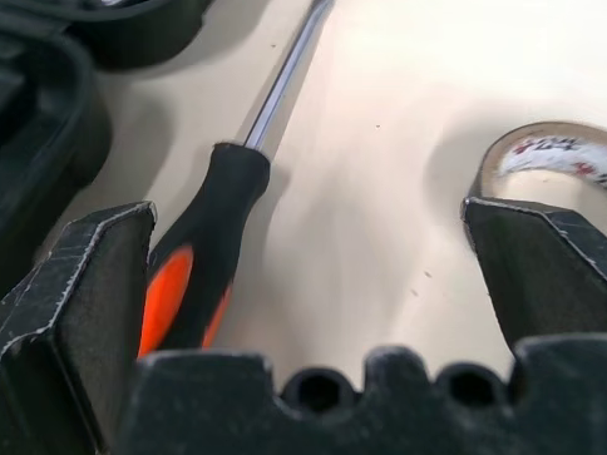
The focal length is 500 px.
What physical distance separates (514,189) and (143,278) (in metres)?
0.122

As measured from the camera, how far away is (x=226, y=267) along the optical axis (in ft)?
0.471

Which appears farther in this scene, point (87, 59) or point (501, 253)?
point (87, 59)

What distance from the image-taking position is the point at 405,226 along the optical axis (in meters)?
0.154

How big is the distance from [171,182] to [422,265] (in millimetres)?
83

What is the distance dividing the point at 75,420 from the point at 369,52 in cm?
16.6

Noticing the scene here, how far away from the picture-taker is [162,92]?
7.03 inches

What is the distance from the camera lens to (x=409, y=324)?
0.456ft

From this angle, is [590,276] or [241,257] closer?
[590,276]

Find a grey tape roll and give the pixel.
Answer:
(585, 172)

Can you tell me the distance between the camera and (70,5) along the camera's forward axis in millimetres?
168

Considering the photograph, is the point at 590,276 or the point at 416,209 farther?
the point at 416,209

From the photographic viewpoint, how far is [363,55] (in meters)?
0.188

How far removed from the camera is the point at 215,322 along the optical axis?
0.137 m

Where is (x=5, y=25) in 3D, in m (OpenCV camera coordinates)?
(-0.103, -0.070, 0.161)

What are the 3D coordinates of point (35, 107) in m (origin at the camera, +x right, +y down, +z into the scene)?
(-0.093, -0.042, 0.166)

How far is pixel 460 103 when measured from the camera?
0.177 m

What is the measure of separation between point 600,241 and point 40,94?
0.171 meters
